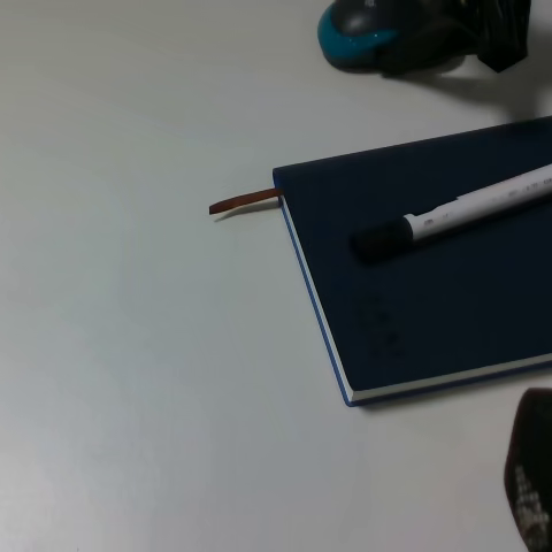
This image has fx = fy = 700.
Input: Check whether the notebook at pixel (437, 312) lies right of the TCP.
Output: yes
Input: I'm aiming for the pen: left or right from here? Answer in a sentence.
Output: To bring the tool in line with the pen, nudge it right.
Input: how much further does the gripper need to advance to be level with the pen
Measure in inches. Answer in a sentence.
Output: The pen lies ahead of the gripper tips, along the gripper axis, by 10.7 inches.
